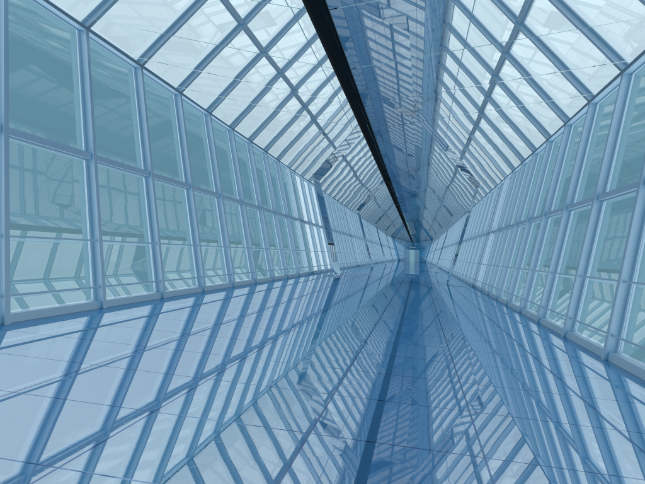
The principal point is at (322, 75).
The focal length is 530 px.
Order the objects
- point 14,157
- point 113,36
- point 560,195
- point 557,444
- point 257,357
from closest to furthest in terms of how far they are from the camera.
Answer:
1. point 557,444
2. point 257,357
3. point 113,36
4. point 560,195
5. point 14,157

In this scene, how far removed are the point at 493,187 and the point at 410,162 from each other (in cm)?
881

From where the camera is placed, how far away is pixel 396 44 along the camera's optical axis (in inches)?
278

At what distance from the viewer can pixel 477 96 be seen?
999 cm

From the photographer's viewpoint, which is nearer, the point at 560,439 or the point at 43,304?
the point at 560,439

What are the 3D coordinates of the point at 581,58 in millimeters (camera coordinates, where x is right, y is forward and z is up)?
(4160, 8580, 280)

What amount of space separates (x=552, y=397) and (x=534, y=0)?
406 centimetres

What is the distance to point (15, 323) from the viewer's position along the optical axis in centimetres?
608

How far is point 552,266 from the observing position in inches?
418

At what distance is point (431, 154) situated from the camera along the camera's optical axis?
15.2 metres

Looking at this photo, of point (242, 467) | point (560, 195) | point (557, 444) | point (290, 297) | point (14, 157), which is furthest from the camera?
point (14, 157)

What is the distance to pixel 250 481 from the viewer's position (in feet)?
8.16

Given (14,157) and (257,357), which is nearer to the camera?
(257,357)

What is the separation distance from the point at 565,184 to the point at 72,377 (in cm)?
2458

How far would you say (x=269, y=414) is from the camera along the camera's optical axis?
350cm

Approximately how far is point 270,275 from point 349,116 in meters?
9.03

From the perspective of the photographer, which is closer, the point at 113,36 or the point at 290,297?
the point at 113,36

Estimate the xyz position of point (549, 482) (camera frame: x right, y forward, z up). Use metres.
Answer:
(1.17, 2.74, -2.09)

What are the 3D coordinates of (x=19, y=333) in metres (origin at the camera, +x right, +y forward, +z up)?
(-3.16, 5.56, -2.68)

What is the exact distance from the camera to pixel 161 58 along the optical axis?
10.1 metres

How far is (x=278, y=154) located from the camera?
20.1 meters

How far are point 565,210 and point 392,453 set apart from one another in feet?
30.1

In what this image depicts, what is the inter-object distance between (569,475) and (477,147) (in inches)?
490
